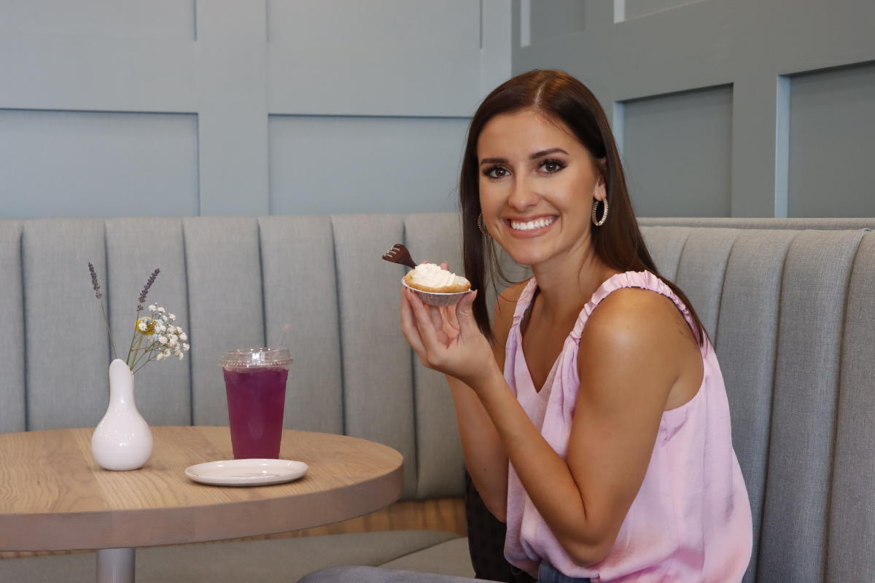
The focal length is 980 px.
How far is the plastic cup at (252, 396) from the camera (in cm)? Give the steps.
Edge pixels: (256, 348), (256, 458)
Physical span: about 15.0 cm
Span in pixels = 458 - 348 = 110 px
Depth = focal length * physical span / span in pixels = 980 * 15.0 / 110 = 133.6 cm
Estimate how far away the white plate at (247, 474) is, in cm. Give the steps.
Edge pixels: (185, 473), (306, 473)
Physical span: about 14.8 cm
Span in pixels = 306 - 185 = 121 px
Depth = focal length * physical span / span in pixels = 980 * 14.8 / 121 = 119.9 cm
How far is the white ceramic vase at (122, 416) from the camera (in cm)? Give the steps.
Edge pixels: (127, 364), (101, 467)
Physical span: about 13.8 cm
Span in pixels = sqrt((127 - 101)^2 + (467 - 364)^2) = 106 px
Depth = focal length * physical span / span in pixels = 980 * 13.8 / 106 = 127.6 cm
